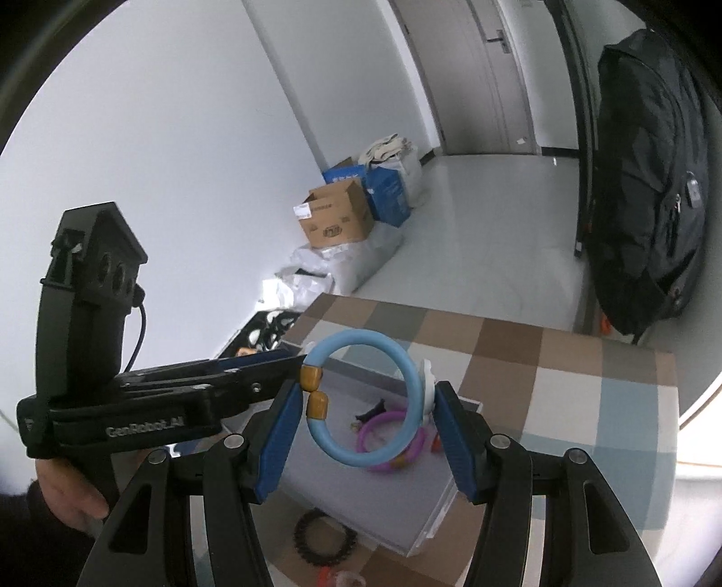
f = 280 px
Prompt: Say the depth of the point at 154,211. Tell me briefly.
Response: The camera is 0.68 m from the point at 154,211.

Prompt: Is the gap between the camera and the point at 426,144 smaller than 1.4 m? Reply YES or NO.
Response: NO

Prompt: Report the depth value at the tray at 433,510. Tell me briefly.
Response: I'd estimate 0.11 m.

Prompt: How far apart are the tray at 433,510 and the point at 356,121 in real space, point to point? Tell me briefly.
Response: Close to 1.75 m.

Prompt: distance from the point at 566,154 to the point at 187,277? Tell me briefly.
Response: roughly 2.53 m

